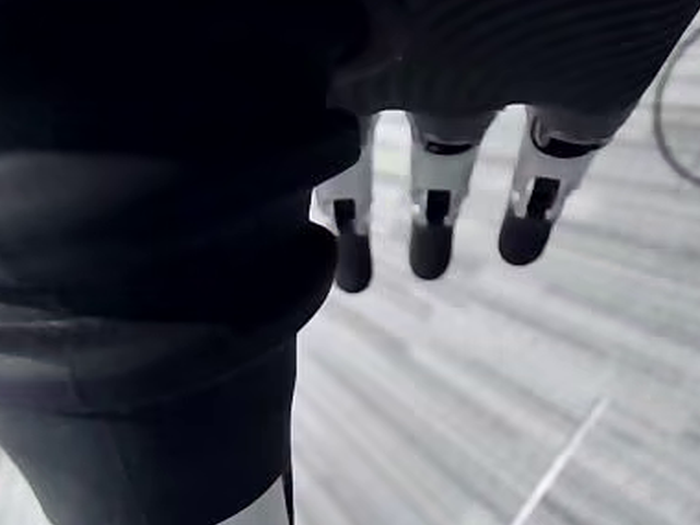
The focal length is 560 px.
the spot at column 409, row 354 z distance from camera = 0.779m.
the spot at column 301, row 415 range from camera = 0.911m.
depth to the spot at column 104, row 509 = 0.065m.
